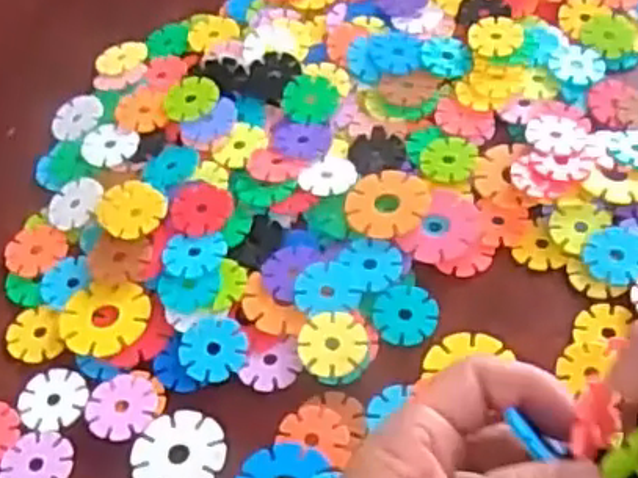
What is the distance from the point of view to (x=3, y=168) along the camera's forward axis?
1.676 ft

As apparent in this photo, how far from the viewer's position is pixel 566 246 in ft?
1.405

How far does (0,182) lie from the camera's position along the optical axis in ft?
1.659

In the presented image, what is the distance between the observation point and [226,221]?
0.455 metres

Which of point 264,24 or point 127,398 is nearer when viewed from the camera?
point 127,398

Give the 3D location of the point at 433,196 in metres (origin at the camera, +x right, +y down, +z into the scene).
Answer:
(0.059, -0.022, 0.451)

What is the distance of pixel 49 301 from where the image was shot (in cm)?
44.5

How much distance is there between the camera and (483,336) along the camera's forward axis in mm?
407

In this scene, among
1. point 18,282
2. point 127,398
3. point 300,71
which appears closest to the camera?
point 127,398

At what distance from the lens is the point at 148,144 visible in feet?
1.625

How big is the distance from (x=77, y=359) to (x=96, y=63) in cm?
20.3

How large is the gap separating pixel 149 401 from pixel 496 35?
0.920 feet

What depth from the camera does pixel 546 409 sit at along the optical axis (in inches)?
10.37

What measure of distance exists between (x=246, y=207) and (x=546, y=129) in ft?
0.539

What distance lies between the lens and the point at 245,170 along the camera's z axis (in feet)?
1.563

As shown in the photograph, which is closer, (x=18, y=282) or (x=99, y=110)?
(x=18, y=282)

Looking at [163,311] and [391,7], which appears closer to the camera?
[163,311]

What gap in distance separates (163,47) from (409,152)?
0.176m

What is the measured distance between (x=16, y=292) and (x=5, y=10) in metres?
0.218

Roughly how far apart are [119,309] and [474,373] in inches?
8.57

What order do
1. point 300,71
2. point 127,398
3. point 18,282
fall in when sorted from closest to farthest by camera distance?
point 127,398
point 18,282
point 300,71

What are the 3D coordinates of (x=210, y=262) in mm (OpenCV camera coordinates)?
(-53, 12, 440)

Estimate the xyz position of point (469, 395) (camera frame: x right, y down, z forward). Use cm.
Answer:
(4.7, 4.9, 27.2)
